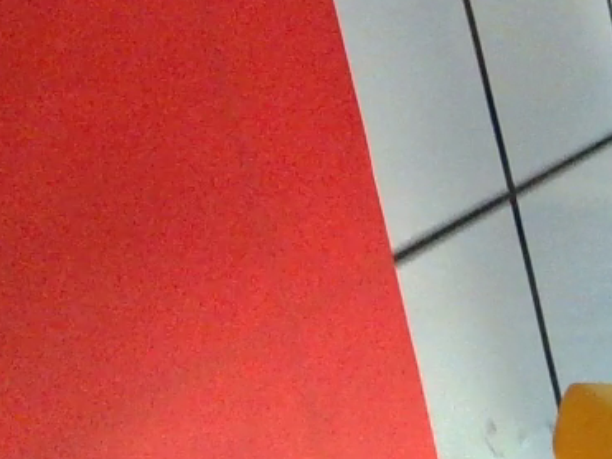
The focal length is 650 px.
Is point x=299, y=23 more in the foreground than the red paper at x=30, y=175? No.
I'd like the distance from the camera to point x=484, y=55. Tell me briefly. Estimated at 0.203 meters.
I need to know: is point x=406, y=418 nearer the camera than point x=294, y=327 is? No.
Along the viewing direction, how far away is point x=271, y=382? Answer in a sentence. That's 0.143 meters.
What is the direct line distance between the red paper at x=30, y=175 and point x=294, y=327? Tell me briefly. Close to 0.068 meters.
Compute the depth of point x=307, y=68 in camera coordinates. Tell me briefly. Approximately 0.152 meters.
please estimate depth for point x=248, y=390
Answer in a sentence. It's roughly 0.138 meters from the lens.
